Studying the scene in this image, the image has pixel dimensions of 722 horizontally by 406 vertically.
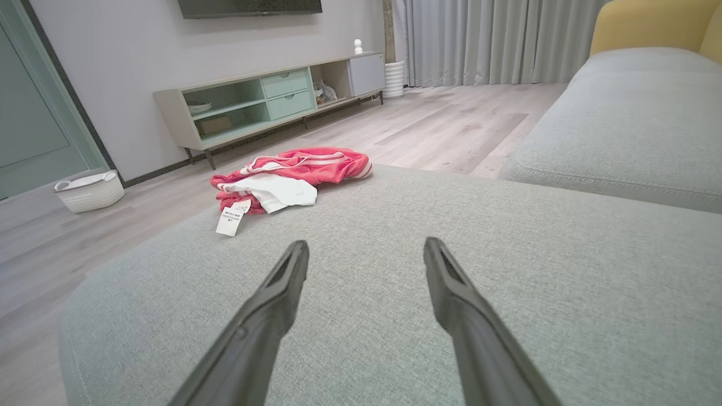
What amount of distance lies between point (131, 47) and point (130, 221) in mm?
1097

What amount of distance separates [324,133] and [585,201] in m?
2.195

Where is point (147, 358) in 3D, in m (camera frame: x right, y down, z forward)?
(-0.175, 0.127, 0.219)

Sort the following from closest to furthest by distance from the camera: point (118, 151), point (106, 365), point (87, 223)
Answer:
point (106, 365) < point (87, 223) < point (118, 151)

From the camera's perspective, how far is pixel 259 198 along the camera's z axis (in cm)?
37.9

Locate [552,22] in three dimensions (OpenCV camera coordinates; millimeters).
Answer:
(1876, -1766, 2845)

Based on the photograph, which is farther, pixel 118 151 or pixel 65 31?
pixel 118 151

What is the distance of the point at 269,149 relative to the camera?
215.4 cm

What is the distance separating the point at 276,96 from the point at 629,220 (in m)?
2.215

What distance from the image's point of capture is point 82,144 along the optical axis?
1705mm

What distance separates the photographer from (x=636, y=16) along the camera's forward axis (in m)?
1.880

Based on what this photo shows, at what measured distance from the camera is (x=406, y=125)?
7.381ft

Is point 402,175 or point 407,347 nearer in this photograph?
point 407,347

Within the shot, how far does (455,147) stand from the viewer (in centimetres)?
166.6

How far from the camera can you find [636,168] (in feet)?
1.401

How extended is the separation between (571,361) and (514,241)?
0.115 meters

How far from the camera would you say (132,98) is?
1774 millimetres

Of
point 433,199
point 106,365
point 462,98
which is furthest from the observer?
point 462,98

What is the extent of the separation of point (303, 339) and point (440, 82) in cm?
402.1

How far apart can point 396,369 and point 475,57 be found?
3896mm

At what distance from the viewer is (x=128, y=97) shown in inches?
69.31

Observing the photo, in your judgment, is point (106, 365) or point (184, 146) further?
point (184, 146)

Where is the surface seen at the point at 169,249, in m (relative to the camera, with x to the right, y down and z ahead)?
(-0.246, 0.059, 0.361)
